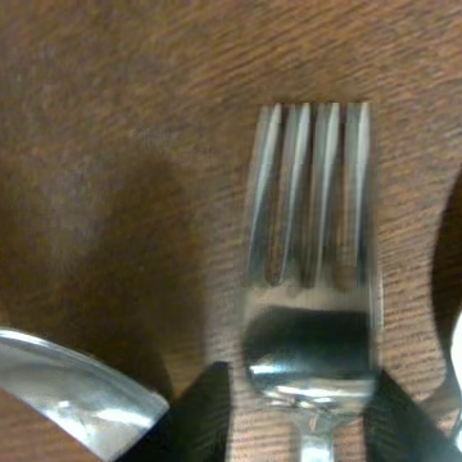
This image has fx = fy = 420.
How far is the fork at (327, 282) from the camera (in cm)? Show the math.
True span ≈ 2.8 cm
Edges: (244, 282), (379, 282)
Span in pixels = 379 - 244 = 135 px
Depth = focal length * true span / span in pixels = 420 * 2.8 / 135 = 8.7 cm
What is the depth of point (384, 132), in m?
0.079
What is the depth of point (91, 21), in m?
0.084
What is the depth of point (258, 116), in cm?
8.3
